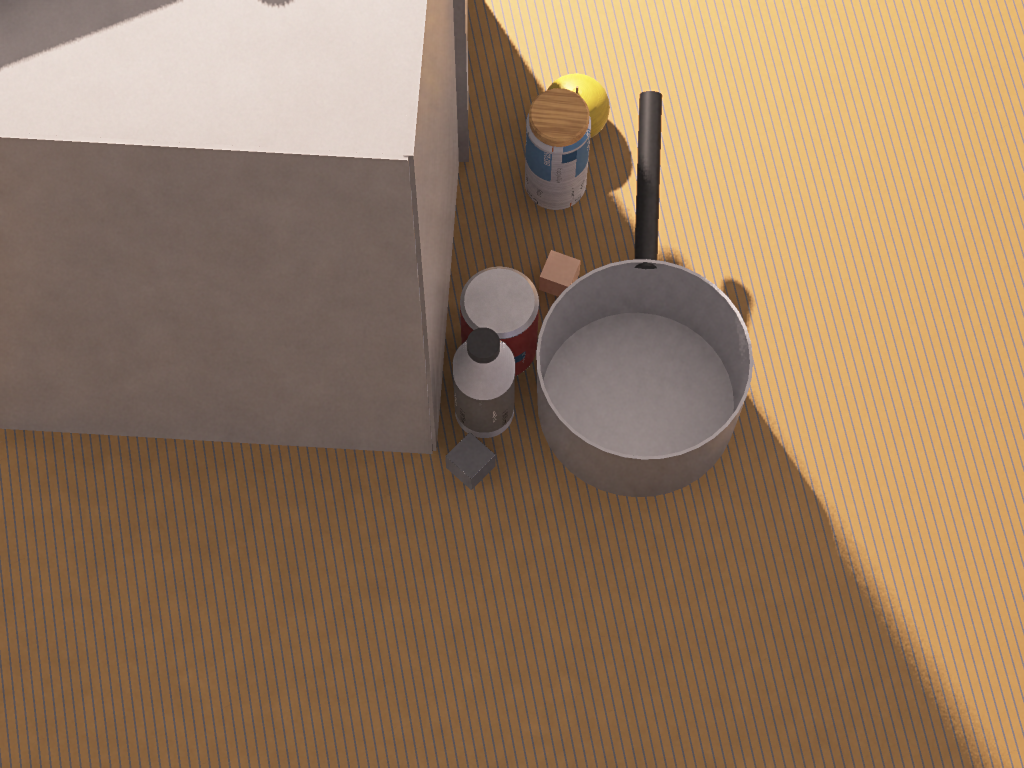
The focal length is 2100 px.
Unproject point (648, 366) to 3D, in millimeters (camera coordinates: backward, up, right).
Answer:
(-2056, 17, 133)

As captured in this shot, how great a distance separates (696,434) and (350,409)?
0.343 m

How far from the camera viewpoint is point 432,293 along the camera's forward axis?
70.92 inches

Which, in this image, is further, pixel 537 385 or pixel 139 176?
pixel 537 385

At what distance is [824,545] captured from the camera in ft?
6.539

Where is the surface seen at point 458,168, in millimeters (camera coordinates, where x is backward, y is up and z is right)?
(-2138, 219, -54)

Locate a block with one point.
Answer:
[470, 461]

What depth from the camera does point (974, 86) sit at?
217.9cm

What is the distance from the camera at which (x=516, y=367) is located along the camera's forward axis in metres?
2.031

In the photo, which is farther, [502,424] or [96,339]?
[502,424]

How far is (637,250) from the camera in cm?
198.3

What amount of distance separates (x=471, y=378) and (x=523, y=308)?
0.310 feet

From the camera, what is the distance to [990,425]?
2.040 m

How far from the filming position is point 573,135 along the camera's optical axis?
6.523 feet

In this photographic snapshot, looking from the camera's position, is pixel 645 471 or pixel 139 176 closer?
pixel 139 176

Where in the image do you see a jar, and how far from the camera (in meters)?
[557,148], 2.002 meters

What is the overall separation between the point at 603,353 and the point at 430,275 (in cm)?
34.8

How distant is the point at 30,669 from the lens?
6.377 ft

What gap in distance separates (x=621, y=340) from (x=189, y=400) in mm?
430
